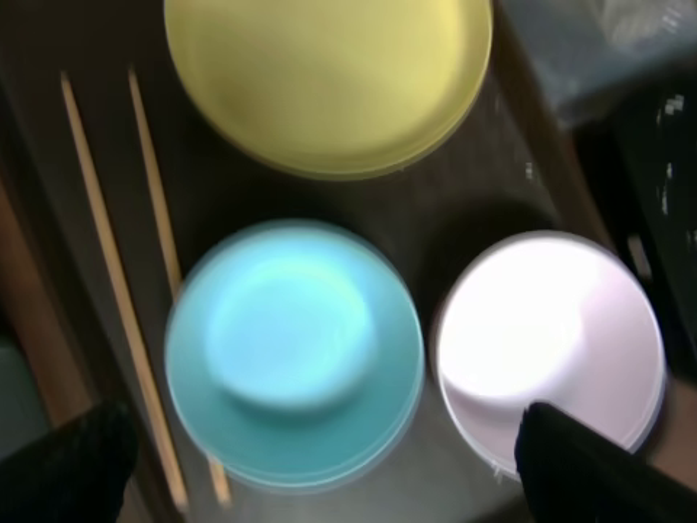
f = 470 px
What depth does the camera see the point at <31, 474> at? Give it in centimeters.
6.1
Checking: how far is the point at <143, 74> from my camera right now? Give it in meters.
0.259
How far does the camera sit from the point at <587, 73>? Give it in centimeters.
29.8
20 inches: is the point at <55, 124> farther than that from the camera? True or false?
false
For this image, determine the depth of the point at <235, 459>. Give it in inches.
8.4
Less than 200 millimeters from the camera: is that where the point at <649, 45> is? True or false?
false
